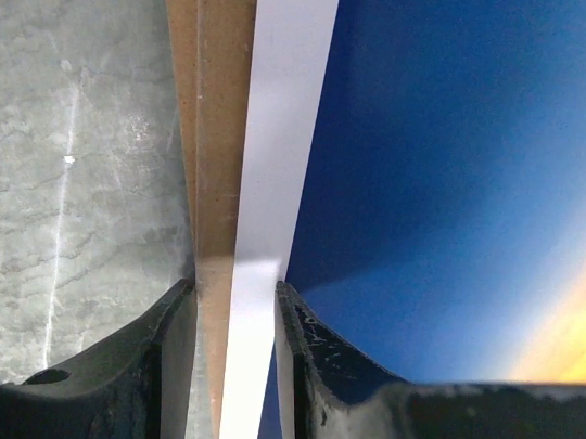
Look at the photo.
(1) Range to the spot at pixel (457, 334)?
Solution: 16.9 cm
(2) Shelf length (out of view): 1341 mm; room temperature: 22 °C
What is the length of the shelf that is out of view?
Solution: 1341 mm
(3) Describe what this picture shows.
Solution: Two dark gripper fingers are placed on either side of a brown strip and a white strip, with a scuffed grey surface on the left and a smooth blue surface with a yellow-orange patch on the right.
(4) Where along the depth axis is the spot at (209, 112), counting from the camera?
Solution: 11.3 cm
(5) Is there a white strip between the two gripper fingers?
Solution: Yes, a white strip runs between the gripper fingers.
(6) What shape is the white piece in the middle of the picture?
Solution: A long, straight, narrow strip
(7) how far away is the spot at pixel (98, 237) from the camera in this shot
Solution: 13.5 cm
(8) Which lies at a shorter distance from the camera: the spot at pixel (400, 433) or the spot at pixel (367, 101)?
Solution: The spot at pixel (400, 433)
